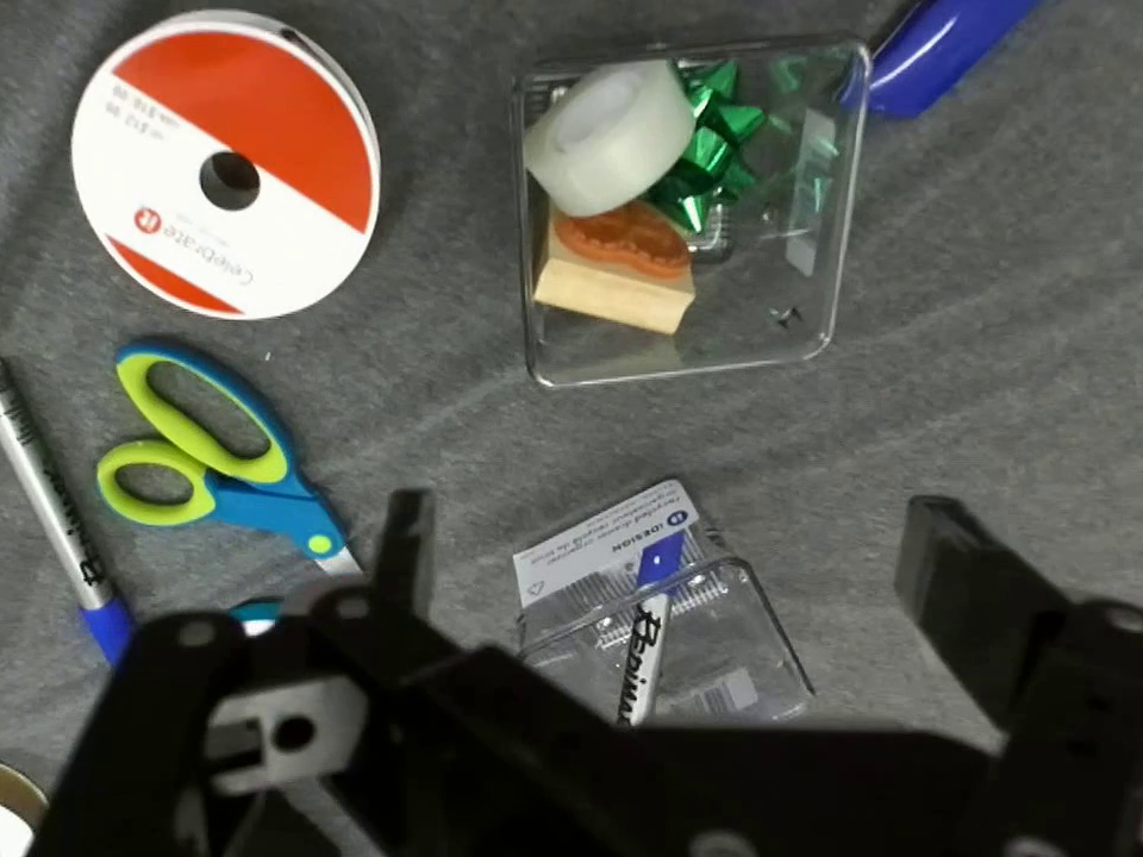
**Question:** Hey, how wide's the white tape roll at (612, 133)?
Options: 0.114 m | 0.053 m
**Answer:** 0.053 m

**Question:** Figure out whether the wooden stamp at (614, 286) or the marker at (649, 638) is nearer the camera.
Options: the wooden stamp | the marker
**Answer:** the wooden stamp

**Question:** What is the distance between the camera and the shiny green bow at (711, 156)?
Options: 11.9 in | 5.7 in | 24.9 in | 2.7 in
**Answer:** 11.9 in

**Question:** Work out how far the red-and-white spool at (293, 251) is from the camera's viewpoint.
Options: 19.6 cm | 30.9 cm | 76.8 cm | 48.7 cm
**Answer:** 30.9 cm

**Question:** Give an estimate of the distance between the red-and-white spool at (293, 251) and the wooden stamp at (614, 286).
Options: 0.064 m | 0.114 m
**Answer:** 0.114 m

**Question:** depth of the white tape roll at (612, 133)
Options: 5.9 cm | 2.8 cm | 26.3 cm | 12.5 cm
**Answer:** 26.3 cm

